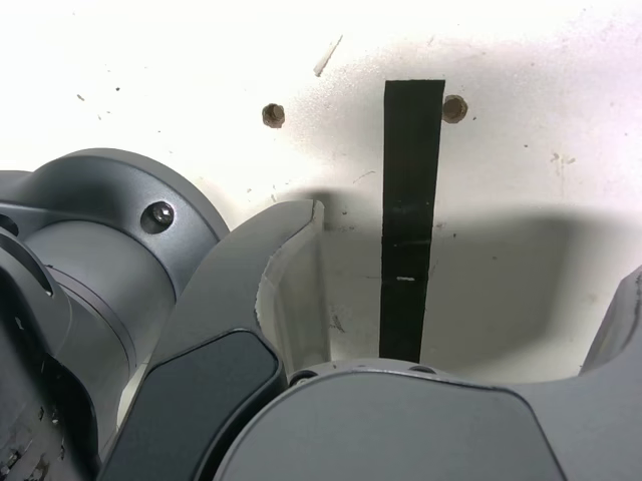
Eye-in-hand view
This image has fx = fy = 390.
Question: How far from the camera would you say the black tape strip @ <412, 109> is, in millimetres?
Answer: Roughly 137 millimeters

